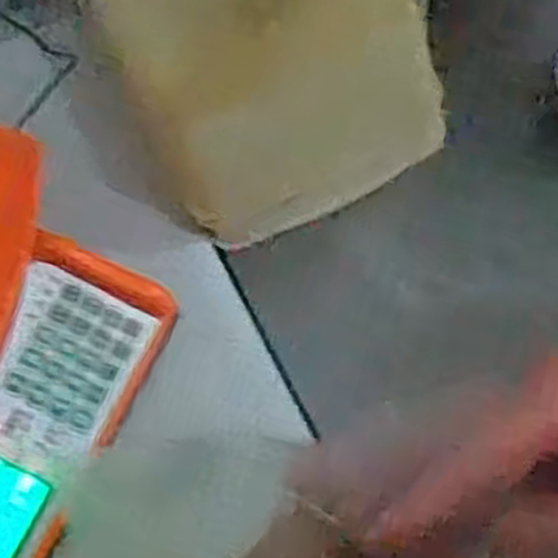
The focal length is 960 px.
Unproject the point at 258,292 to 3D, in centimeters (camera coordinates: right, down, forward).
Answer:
(-1.4, 1.0, 74.2)

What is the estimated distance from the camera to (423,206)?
0.75 metres

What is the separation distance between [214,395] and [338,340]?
10.5 centimetres

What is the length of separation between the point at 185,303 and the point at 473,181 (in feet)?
0.80

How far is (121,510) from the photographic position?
0.63m

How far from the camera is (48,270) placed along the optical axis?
642 mm

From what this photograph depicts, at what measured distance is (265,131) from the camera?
75.4 cm

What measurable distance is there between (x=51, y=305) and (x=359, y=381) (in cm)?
23.0

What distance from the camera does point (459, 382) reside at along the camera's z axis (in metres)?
0.72

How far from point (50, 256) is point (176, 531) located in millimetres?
197

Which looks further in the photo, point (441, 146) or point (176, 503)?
point (441, 146)

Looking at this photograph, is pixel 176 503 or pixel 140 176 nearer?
pixel 176 503

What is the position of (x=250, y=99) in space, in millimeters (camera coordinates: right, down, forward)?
(-21, -140, 751)

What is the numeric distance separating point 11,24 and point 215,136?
249 mm

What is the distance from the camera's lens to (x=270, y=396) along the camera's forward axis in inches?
27.75

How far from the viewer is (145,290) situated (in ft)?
2.23

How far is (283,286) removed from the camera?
0.74 m

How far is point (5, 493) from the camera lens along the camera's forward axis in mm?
608

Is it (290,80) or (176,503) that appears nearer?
(176,503)

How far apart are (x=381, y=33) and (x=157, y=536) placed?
0.41 meters

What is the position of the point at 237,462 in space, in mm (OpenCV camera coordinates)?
(-27, 125, 672)
